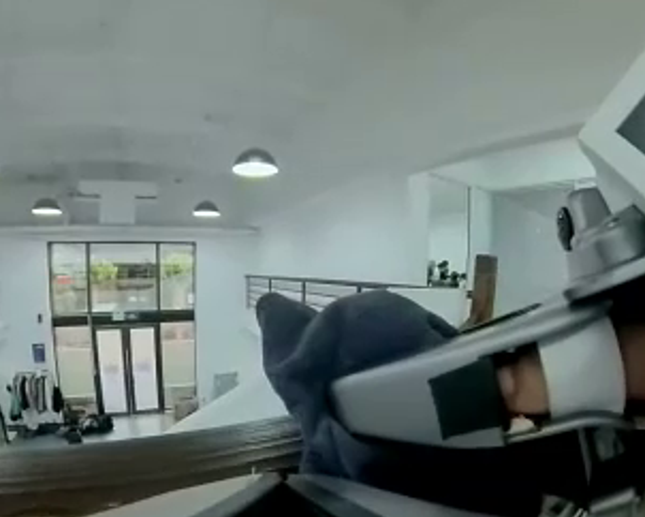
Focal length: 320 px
Farther one, the surface at x=163, y=105 or the surface at x=475, y=152? Answer in a sentence.
=> From the camera's viewpoint, the farther of the surface at x=163, y=105 and the surface at x=475, y=152 is the surface at x=163, y=105.
Does the camera see the surface at x=522, y=285 from a shorter distance than the surface at x=462, y=317? Write 1 for yes and 0 for no.
=> 0
From where this photo was taken, how far away is the surface at x=95, y=430? Answer in a sentence.
=> The distance from the camera to the surface at x=95, y=430 is 5.51 m.
which is deeper the surface at x=455, y=319 or the surface at x=216, y=323
Answer in a sentence.
=> From the camera's viewpoint, the farther of the surface at x=455, y=319 and the surface at x=216, y=323 is the surface at x=216, y=323.
Work out how far the surface at x=462, y=317 is from the surface at x=95, y=430. Answer in a sentence.
=> In the real scene, the surface at x=462, y=317 and the surface at x=95, y=430 are separated by 7.67 m, point to point.
Next, the distance between the surface at x=163, y=105 and the surface at x=522, y=285. Answer in a sentence.
=> The real-world distance between the surface at x=163, y=105 and the surface at x=522, y=285 is approximately 5.22 m.
